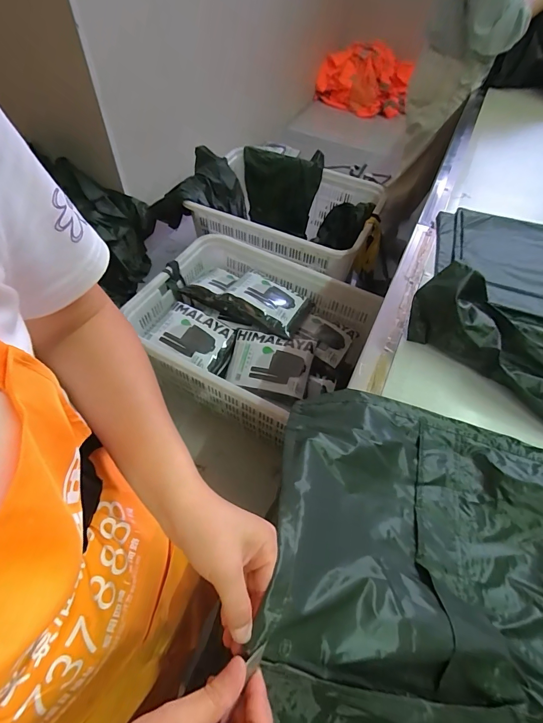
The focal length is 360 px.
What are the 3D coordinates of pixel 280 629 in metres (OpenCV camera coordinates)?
(0.006, 0.195, 0.265)

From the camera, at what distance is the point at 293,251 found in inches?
58.18

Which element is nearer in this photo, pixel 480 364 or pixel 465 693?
pixel 465 693

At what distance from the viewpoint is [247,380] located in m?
1.176

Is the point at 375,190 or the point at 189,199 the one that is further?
the point at 375,190

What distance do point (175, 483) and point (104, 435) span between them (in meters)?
0.077

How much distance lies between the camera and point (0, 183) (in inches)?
7.30

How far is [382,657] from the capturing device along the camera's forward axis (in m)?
0.297

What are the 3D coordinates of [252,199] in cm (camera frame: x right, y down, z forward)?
(-9.9, -83.6, 187.7)

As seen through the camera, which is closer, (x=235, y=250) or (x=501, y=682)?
(x=501, y=682)

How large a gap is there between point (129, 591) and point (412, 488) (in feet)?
1.105

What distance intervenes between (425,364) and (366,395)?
0.144m

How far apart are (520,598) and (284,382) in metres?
0.812

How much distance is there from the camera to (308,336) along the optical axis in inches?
50.04

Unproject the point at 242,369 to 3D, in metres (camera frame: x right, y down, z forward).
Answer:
(-0.095, 0.026, 1.201)

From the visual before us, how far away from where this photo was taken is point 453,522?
0.445m

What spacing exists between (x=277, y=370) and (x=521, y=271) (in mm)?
685

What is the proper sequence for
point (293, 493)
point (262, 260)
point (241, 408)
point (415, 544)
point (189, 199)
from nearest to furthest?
point (293, 493)
point (415, 544)
point (241, 408)
point (262, 260)
point (189, 199)

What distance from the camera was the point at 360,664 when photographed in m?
0.293

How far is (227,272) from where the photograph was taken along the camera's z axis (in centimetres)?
142.1

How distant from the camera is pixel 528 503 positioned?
0.451 meters

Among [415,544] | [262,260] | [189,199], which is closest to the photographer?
[415,544]

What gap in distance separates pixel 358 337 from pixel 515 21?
1.093 metres
